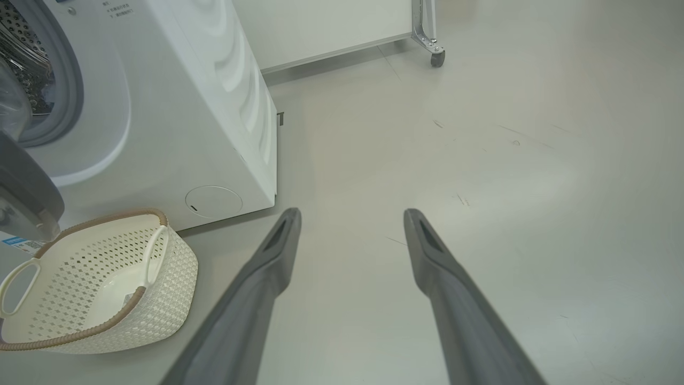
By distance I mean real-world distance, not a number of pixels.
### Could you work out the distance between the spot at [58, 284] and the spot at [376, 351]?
~62.6 centimeters

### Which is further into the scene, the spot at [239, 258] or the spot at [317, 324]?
The spot at [239, 258]

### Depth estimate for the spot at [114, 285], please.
~57.0 centimeters

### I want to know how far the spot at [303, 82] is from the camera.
~104.3 centimeters

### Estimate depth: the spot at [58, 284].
~49.3 centimeters

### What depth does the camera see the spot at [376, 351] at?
~41.0 centimeters

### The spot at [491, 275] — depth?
~45.2 centimeters

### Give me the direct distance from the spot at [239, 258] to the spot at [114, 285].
~29.4 centimeters

